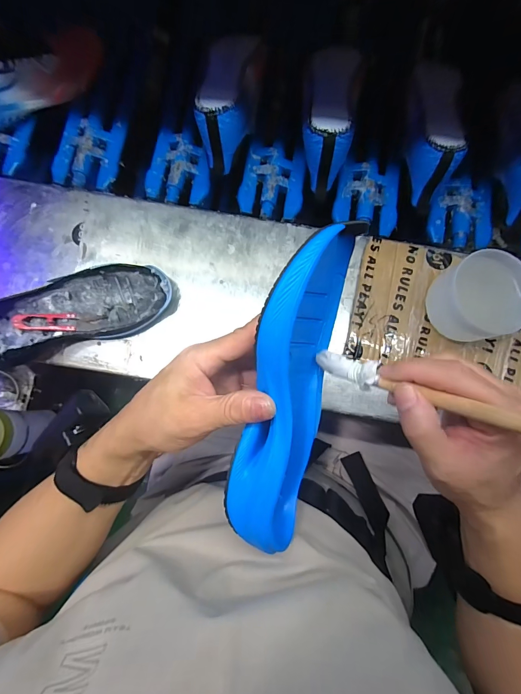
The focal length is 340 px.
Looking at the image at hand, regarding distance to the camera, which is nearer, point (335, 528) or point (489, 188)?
point (335, 528)

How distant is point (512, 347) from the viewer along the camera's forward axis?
428 millimetres

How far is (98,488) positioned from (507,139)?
0.678 m

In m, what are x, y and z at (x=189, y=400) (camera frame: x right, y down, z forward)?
(-0.052, 0.039, 0.249)

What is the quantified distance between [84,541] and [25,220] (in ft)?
1.351

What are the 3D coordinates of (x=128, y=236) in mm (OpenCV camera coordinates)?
(-177, -148, 453)

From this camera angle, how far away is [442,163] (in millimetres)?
429

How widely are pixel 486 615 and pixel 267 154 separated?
0.582 metres

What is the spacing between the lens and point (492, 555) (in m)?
0.237

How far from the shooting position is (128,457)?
0.892ft

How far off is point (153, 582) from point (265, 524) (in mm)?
83

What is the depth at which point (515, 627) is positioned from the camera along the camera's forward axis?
25.2 cm

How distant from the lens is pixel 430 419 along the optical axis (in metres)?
0.210

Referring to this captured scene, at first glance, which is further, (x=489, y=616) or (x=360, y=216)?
(x=360, y=216)

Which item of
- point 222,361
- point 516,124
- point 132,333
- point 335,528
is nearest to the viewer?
point 222,361

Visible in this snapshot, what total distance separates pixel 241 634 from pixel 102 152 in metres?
0.602

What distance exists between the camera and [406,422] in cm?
21.6

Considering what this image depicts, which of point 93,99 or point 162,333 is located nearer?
point 162,333

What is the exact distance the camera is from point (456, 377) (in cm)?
20.2

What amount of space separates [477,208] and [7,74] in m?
0.694

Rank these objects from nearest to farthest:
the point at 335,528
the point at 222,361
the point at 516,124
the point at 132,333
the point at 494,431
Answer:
the point at 494,431
the point at 222,361
the point at 335,528
the point at 132,333
the point at 516,124

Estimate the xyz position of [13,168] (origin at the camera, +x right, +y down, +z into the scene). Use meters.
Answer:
(-0.371, -0.268, 0.507)

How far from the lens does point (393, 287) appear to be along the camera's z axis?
1.429ft
